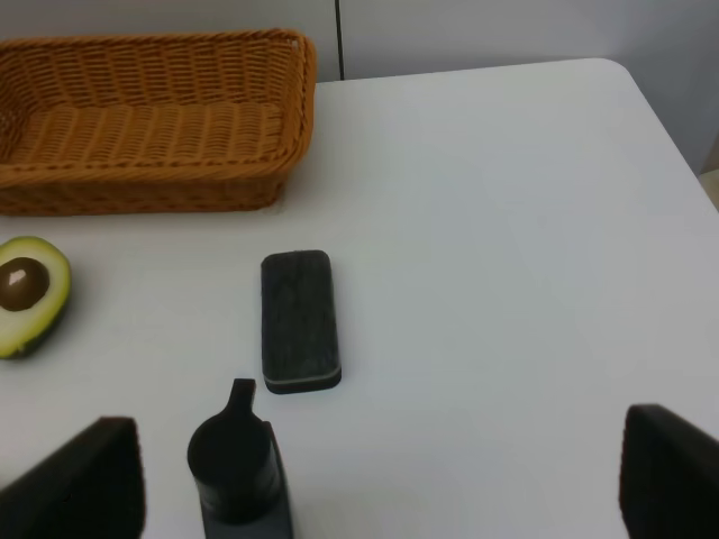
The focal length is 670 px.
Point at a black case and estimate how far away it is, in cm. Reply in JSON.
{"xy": [300, 320], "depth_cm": 44.7}
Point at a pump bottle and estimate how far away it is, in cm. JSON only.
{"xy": [237, 460], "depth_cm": 25.2}
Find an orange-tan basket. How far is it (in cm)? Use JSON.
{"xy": [147, 125], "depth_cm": 62.2}
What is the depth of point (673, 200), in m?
0.529
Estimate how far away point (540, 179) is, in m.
0.553
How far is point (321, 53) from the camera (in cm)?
65.7
